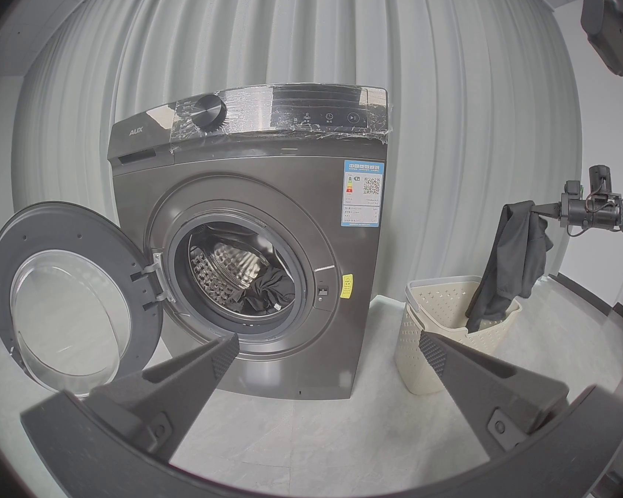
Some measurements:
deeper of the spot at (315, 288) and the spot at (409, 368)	The spot at (409, 368).
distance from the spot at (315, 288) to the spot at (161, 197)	36.1cm.
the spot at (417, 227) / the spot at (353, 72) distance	78.7cm.
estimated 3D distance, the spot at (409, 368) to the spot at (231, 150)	78.9cm.
